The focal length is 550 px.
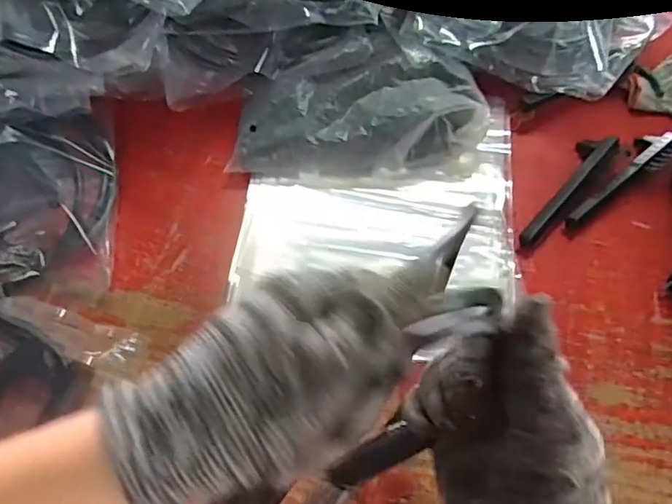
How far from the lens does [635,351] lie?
0.51 m

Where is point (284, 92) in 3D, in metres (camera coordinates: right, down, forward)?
(-0.058, -0.180, 0.622)

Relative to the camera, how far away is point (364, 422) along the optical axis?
19.5 cm

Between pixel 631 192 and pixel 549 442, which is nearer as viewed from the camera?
pixel 549 442

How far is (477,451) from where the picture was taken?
244 millimetres

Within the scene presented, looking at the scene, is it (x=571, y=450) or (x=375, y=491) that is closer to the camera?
(x=571, y=450)

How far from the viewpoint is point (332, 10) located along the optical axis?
0.63 m

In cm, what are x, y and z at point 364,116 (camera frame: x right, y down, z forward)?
(3.0, -14.7, 59.7)

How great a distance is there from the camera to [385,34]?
0.64 metres

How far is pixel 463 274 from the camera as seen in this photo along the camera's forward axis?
0.54m

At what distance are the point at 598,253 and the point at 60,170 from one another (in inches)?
22.09

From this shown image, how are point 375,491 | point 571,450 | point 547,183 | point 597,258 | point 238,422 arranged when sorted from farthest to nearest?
point 547,183
point 597,258
point 375,491
point 571,450
point 238,422

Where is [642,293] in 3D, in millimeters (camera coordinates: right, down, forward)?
(299, 41, 539)

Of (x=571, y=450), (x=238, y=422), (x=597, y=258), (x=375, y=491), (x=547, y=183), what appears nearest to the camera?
(x=238, y=422)

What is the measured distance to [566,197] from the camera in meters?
0.58

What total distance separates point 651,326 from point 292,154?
39.3 centimetres

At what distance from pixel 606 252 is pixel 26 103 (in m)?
0.62

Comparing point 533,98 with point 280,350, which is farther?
point 533,98

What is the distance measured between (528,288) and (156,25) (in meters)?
0.47

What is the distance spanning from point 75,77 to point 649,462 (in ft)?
2.17

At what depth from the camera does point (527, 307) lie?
0.23m

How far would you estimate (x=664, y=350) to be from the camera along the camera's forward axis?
0.51m

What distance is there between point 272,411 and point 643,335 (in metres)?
0.47
